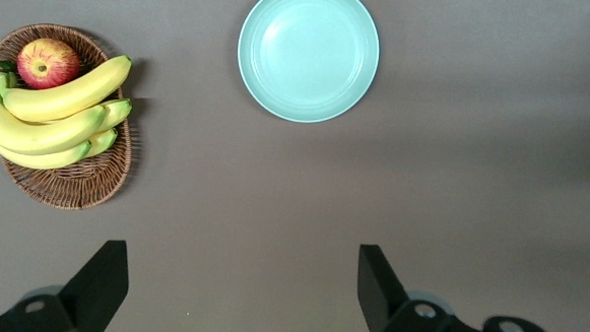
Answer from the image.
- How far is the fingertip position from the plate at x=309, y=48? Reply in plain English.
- Around 44.2 centimetres to the plate at x=309, y=48.
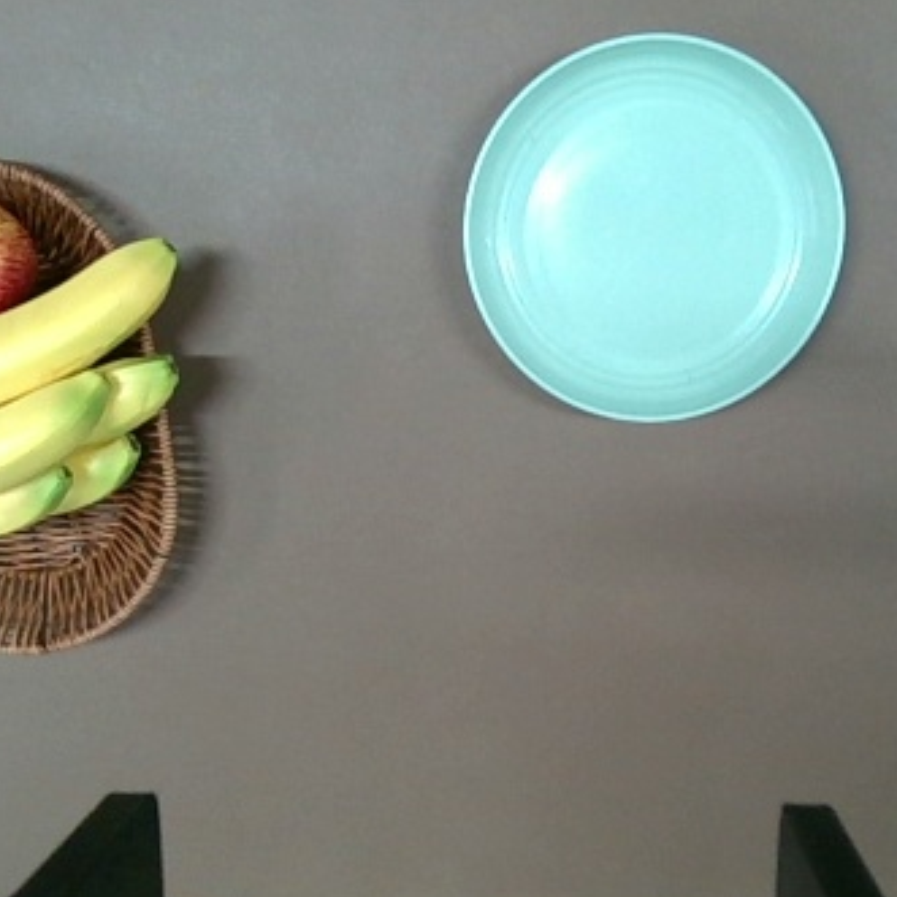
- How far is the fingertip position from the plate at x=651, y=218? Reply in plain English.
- Around 44.9 centimetres to the plate at x=651, y=218.
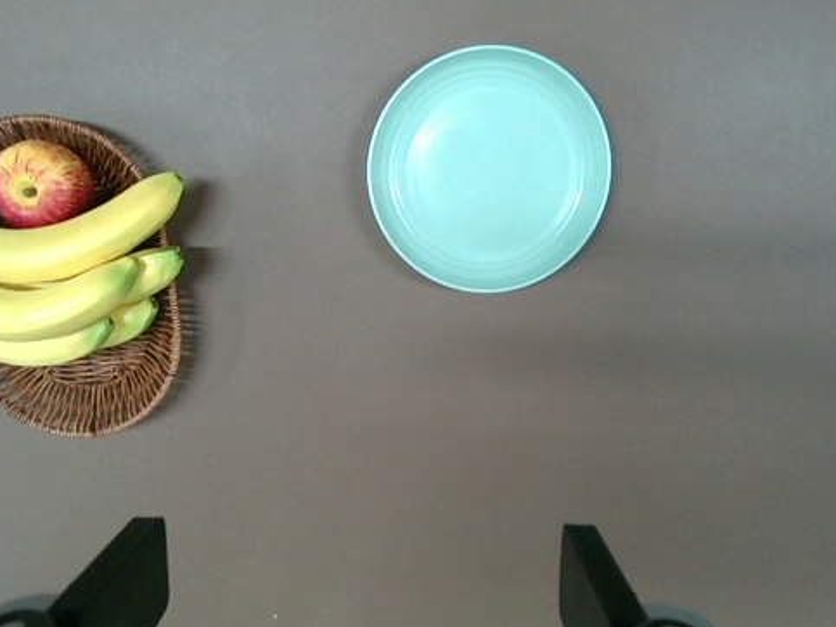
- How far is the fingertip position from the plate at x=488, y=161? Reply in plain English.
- Around 44.5 centimetres to the plate at x=488, y=161.
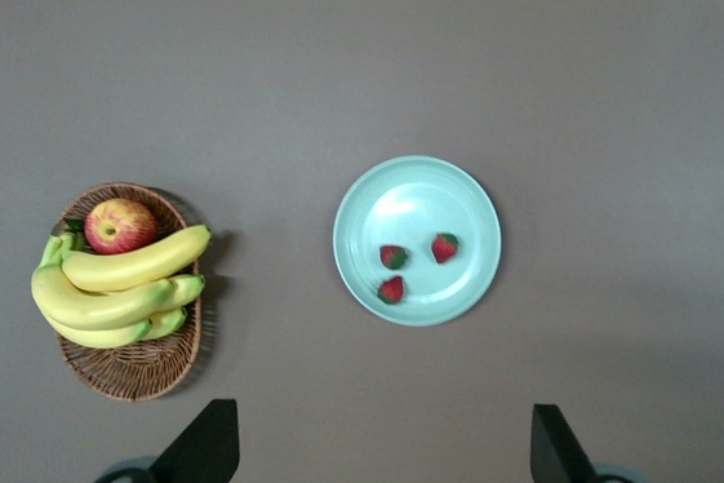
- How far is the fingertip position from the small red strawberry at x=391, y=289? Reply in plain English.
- Around 43.0 centimetres to the small red strawberry at x=391, y=289.
